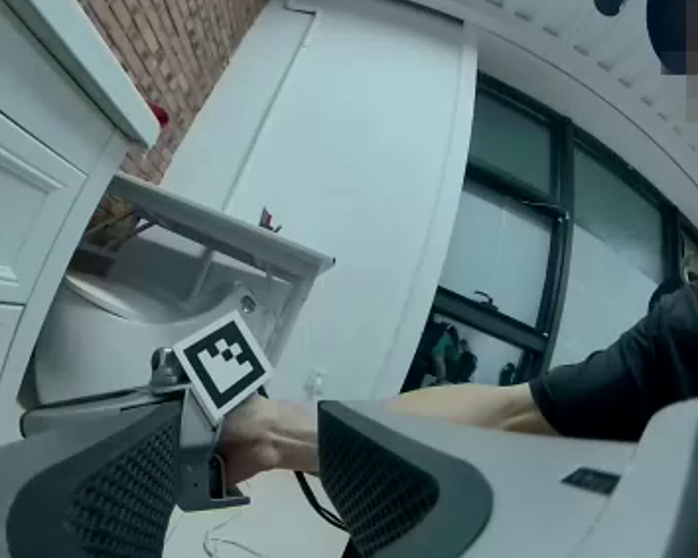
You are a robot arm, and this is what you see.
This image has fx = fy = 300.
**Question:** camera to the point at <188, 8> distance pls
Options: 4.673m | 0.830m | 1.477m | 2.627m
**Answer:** 0.830m

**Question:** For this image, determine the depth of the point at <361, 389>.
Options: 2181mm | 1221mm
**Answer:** 1221mm

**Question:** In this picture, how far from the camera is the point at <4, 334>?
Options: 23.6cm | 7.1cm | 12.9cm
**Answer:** 23.6cm

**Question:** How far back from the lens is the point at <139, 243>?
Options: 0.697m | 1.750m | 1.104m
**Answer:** 1.104m

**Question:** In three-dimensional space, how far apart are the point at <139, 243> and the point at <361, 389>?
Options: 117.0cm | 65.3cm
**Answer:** 117.0cm

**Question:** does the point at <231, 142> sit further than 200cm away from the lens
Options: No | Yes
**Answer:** No

